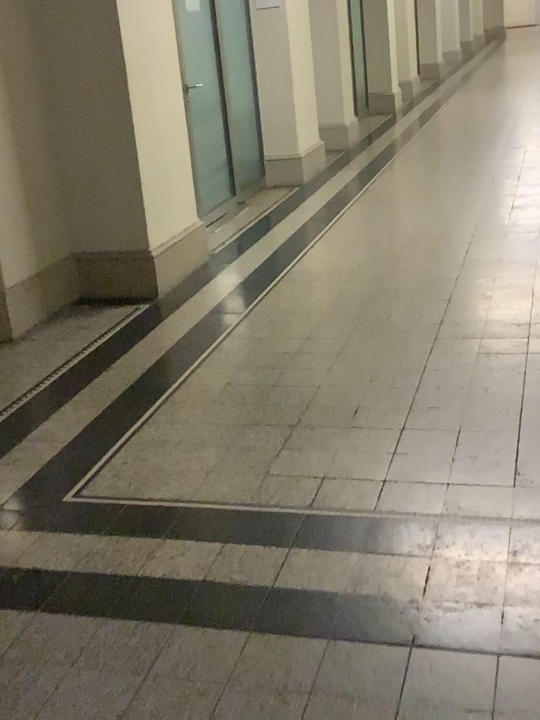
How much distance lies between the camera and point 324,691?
228 cm

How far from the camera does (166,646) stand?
2498mm

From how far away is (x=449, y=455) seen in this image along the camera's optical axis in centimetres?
334

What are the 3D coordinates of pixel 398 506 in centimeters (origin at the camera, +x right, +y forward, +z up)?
(39, 306, -44)

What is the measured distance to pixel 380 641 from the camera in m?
2.44

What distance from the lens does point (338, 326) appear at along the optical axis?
473cm

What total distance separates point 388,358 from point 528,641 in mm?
1997

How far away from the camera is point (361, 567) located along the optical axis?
2760mm

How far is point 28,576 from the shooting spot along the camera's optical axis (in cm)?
285

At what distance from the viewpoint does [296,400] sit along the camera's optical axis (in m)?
3.95

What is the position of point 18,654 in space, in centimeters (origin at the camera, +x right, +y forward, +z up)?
(-63, 251, -74)

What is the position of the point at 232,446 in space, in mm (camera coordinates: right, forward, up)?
(-139, 3606, -312)

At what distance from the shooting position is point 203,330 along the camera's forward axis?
487 cm
